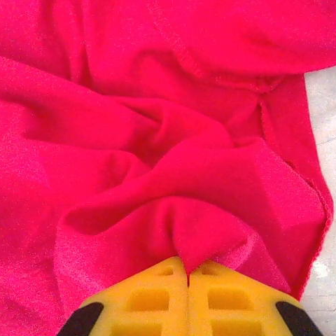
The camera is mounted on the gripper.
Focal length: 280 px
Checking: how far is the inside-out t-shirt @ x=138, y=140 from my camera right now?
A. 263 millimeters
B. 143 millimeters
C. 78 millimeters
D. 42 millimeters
B
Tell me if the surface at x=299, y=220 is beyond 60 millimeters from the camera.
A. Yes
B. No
A
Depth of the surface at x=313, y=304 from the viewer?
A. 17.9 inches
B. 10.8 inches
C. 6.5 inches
C
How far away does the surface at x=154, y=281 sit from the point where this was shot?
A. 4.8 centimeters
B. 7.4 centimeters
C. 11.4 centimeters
B
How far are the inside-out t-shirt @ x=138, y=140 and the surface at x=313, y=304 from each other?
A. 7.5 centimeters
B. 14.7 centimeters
B
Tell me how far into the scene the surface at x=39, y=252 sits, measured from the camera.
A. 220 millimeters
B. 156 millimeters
B
